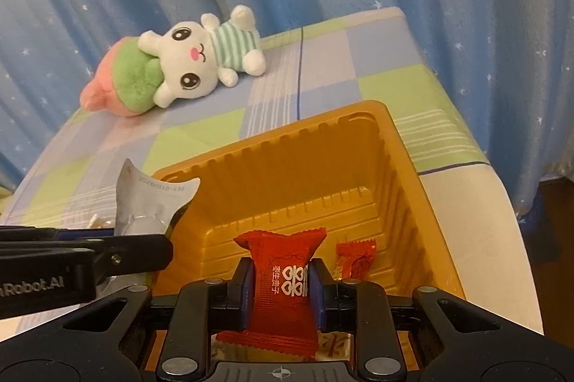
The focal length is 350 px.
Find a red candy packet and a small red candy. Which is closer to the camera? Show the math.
Red candy packet: at (282, 280), depth ≈ 13.5 cm
Small red candy: at (354, 257), depth ≈ 23.1 cm
Depths: 13.5 < 23.1
Answer: red candy packet
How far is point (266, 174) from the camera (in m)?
0.292
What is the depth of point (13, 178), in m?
1.147
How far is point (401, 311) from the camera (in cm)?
8.7
